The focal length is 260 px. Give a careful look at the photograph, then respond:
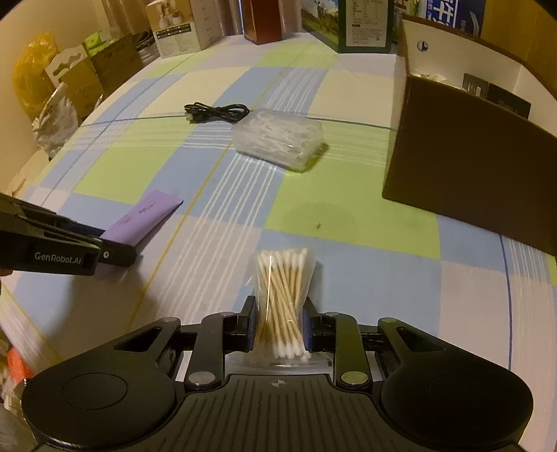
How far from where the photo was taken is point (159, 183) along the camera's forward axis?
0.258m

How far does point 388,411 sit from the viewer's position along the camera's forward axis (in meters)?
0.043

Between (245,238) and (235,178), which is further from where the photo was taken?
(235,178)

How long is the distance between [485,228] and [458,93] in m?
0.136

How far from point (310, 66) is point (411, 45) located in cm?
18.9

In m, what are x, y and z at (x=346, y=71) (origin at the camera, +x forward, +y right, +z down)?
(0.365, 0.118, -0.288)

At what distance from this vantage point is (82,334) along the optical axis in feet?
0.560

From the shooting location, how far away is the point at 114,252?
0.172 meters

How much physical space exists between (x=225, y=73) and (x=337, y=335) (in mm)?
486

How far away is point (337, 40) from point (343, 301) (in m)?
0.501

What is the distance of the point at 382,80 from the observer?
0.344m

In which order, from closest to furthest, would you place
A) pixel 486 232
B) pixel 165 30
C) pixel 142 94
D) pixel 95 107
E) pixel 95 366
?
pixel 95 366 < pixel 486 232 < pixel 142 94 < pixel 165 30 < pixel 95 107

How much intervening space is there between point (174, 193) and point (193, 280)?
0.340 ft

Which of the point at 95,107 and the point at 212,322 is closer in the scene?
the point at 212,322

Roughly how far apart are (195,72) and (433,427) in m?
0.587

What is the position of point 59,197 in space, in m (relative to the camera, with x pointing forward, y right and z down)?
(0.279, -0.322, -0.064)

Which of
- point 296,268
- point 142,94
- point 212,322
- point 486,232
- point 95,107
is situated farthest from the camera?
point 95,107

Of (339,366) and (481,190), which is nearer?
(339,366)

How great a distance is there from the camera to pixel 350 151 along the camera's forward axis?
25.4 centimetres

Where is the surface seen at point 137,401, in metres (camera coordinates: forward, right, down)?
(0.043, -0.031, 0.036)

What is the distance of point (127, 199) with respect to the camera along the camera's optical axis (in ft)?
0.825

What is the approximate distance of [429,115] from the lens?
0.433 ft

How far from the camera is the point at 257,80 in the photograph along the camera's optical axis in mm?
369
